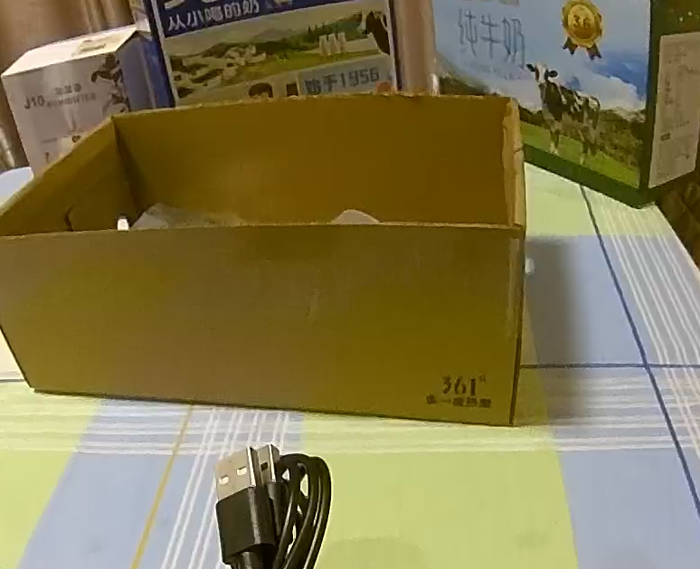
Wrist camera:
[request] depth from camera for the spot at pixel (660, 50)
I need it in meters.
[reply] Around 0.518 meters
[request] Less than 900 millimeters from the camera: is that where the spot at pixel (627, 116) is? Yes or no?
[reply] Yes
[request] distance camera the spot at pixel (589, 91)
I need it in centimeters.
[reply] Around 58.1 centimeters
